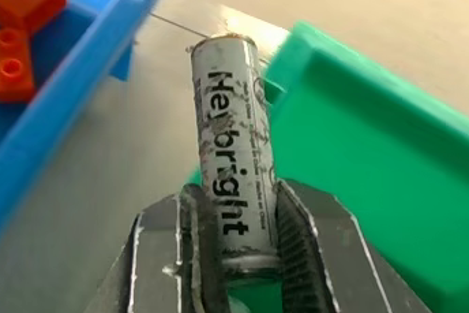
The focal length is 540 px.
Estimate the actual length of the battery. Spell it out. Five centimetres
